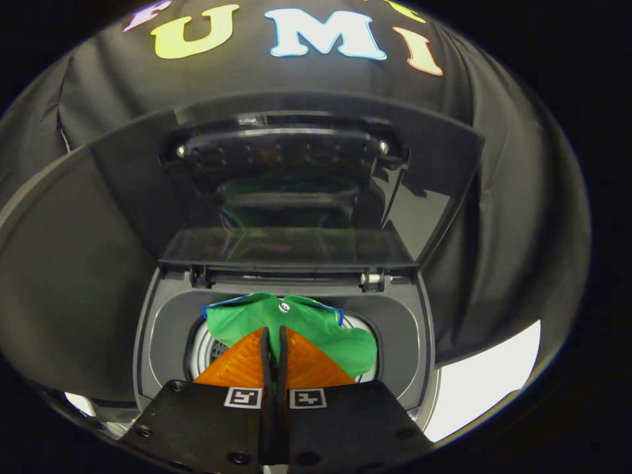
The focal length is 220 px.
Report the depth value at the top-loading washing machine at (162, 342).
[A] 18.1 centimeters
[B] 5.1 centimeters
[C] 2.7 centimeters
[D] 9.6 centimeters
A
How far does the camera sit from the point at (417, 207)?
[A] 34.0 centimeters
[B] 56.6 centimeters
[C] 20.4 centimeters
C
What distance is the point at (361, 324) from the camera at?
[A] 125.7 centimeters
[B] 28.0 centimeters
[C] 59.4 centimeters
B
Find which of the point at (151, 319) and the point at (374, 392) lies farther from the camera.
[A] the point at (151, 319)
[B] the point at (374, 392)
A
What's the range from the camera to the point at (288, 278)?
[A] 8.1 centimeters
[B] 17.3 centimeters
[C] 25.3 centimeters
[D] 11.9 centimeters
C
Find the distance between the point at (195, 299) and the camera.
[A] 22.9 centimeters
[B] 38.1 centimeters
A
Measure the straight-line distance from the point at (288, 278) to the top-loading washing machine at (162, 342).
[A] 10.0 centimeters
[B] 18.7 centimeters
B
